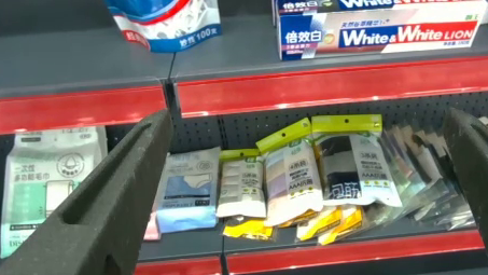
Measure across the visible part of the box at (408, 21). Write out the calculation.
Real size ≈ 22.3 cm
Edge pixels: (277, 31), (480, 16)
Size in pixels = √((480 - 277)² + (31 - 16)²) = 204 px
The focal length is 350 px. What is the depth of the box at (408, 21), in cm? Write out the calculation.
Depth = focal length × real size / size in pixels = 350 × 22.3 / 204 = 38.3 cm
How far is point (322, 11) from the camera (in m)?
0.367
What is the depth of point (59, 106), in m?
0.389
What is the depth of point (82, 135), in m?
0.742
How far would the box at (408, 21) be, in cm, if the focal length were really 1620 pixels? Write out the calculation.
Depth = focal length × real size / size in pixels = 1620 × 22.3 / 204 = 177.1 cm
